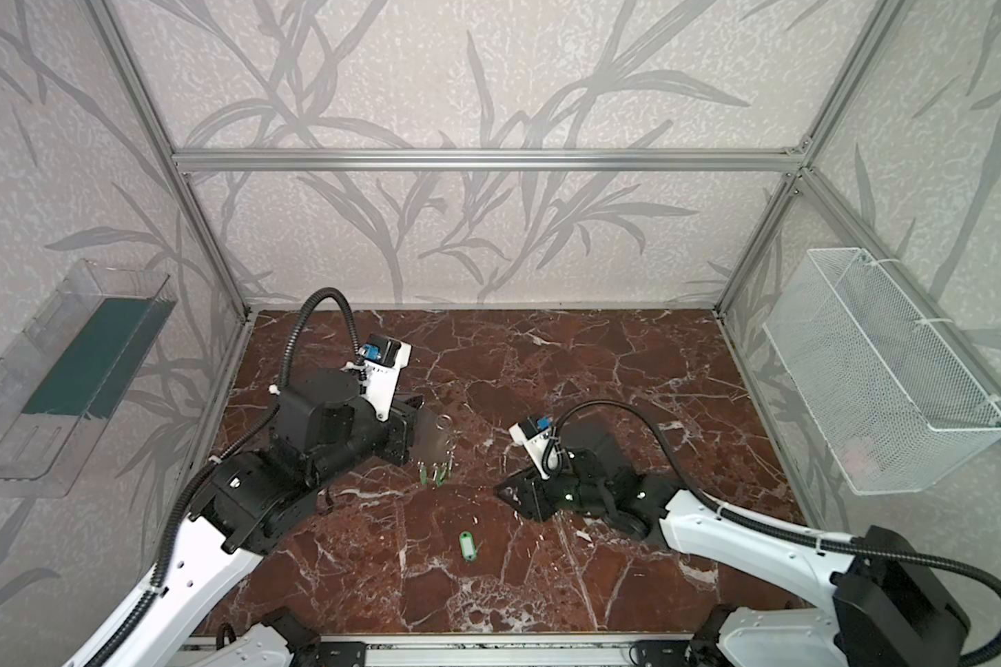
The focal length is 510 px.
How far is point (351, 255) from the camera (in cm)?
117.3
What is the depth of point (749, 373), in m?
1.18
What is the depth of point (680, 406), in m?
1.06
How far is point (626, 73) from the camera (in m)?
0.88
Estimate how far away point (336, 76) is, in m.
0.88
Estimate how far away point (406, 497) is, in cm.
93.3
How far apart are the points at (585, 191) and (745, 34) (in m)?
0.36
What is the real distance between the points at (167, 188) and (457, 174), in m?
0.56
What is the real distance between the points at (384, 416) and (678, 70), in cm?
78.2
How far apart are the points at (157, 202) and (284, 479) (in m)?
0.76
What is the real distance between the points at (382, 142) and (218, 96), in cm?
29.1
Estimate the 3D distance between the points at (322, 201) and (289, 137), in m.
0.14
